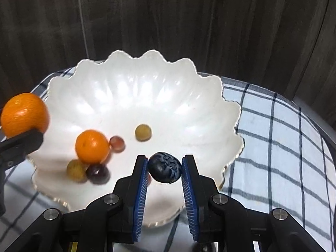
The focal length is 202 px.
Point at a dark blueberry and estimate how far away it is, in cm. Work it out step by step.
Location: (164, 167)
Edges: (159, 181), (170, 154)
Apparent size = √((170 - 159)² + (181 - 154)²) = 29 px
True size ≈ 1.7 cm
Distance from the camera = focal length · true size / apparent size = 202 · 1.7 / 29 = 11.8 cm
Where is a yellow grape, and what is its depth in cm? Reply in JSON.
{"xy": [76, 170], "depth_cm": 21.1}
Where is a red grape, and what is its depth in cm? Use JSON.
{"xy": [116, 143], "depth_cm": 25.3}
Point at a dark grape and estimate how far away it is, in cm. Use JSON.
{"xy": [97, 172], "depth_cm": 21.7}
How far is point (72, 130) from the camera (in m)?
0.28
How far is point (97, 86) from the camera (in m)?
0.33
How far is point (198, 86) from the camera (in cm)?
31.2
